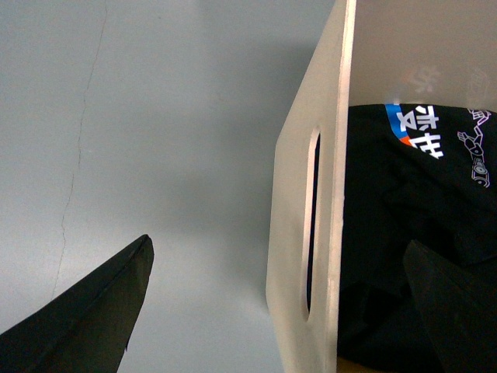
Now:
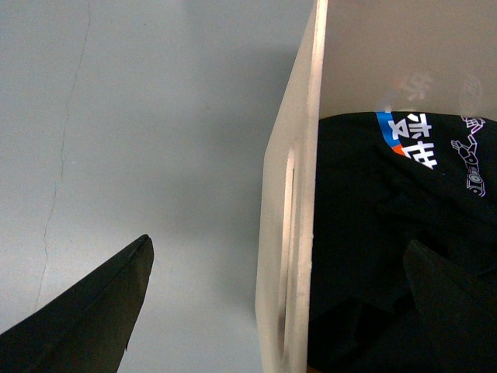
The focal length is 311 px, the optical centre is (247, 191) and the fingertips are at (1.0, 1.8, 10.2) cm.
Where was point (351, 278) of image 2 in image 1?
[360, 264]
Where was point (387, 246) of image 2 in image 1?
[394, 234]
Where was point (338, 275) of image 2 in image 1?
[347, 261]
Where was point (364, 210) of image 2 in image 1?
[373, 199]
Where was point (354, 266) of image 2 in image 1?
[363, 253]
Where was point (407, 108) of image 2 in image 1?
[415, 100]
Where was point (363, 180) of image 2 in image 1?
[372, 170]
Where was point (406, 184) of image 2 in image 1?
[414, 174]
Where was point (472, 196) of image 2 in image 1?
[477, 186]
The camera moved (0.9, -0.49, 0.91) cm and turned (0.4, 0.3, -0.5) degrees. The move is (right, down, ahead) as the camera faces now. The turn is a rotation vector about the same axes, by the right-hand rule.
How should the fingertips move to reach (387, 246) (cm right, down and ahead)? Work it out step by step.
Match in image 1: (394, 234)
Lens distortion: small
Without the rotation = (394, 234) rotated by (-0.4, -0.3, 0.5) degrees = (392, 237)
Shift in y = 237 - 246 = -9 px, too small to triangulate
Estimated depth ≈ 24.6 cm
Right of the camera = (x - centre x) * depth / focal length = (387 - 247) * 24.6 / 311 = 11.1 cm
Down from the camera = (y - centre y) * depth / focal length = (246 - 191) * 24.6 / 311 = 4.4 cm
From the fingertips = (right, down, depth) - fingertips = (11.1, 4.4, 24.6) - (1.0, 1.8, 10.2) = (10.1, 2.6, 14.4) cm
Is that point where the fingertips would close? no
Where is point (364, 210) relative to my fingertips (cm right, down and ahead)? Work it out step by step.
Match in image 1: (373, 199)
Lens distortion: small
Without the rotation = (373, 199) rotated by (-0.4, -0.3, 0.5) degrees = (371, 202)
Shift in y = 202 - 210 = -8 px, too small to triangulate
Estimated depth ≈ 24.9 cm
Right of the camera = (x - centre x) * depth / focal length = (364 - 247) * 24.9 / 311 = 9.4 cm
Down from the camera = (y - centre y) * depth / focal length = (210 - 191) * 24.9 / 311 = 1.5 cm
From the fingertips = (right, down, depth) - fingertips = (9.4, 1.5, 24.9) - (1.0, 1.8, 10.2) = (8.4, -0.3, 14.7) cm
Is that point where the fingertips would close? no
